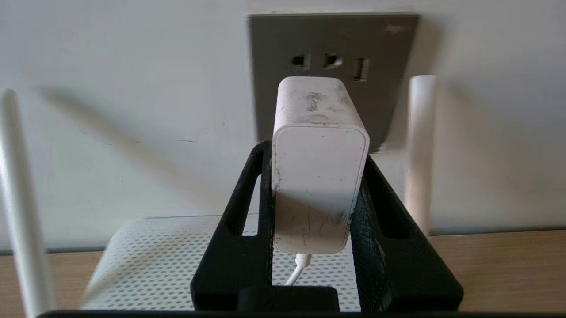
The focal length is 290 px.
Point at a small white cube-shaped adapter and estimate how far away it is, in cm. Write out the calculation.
Pixel: (319, 176)
Edge pixels: (272, 163), (363, 167)
Size in pixels = √((363 − 272)² + (167 − 163)²) = 91 px
Real size ≈ 3.0 cm
Depth = focal length × real size / size in pixels = 290 × 3.0 / 91 = 9.6 cm
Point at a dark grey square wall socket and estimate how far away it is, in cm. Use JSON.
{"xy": [332, 42], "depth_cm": 15.4}
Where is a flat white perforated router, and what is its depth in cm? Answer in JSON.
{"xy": [146, 260], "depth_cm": 22.7}
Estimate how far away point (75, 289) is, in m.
0.236
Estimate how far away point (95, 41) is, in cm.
16.0
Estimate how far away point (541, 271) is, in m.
0.252
